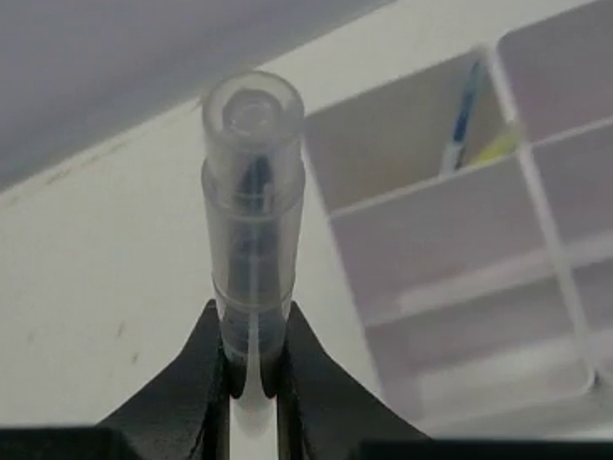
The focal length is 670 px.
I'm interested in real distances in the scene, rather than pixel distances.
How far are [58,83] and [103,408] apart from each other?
27.9cm

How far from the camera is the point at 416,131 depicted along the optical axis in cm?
34.1

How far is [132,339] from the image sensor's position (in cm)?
48.4

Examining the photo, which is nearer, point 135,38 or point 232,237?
point 232,237

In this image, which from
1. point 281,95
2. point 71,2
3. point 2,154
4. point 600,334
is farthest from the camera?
point 2,154

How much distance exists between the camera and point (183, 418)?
0.085 m

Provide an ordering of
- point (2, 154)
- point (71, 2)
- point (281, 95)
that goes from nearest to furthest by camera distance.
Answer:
point (281, 95) < point (71, 2) < point (2, 154)

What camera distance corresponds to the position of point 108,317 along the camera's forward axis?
50.1 cm

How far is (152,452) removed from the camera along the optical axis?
7.2 centimetres

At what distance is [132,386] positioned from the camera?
0.468 m

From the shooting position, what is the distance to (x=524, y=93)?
0.309 meters

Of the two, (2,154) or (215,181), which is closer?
(215,181)

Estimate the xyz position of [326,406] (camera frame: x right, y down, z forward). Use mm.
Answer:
(3, 24, 91)

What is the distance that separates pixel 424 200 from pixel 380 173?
0.144 ft

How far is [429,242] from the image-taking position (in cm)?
35.8

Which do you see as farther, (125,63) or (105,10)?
(125,63)

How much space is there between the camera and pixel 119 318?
0.497 m

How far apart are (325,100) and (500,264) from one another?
7.51 inches

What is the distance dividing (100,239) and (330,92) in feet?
0.722

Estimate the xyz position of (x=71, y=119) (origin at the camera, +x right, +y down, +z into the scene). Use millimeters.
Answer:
(-216, -102, 597)

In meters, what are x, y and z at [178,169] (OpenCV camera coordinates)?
(-0.104, -0.048, 0.533)

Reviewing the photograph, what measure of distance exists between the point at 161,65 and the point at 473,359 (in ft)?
1.183

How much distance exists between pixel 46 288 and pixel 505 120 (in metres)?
0.399
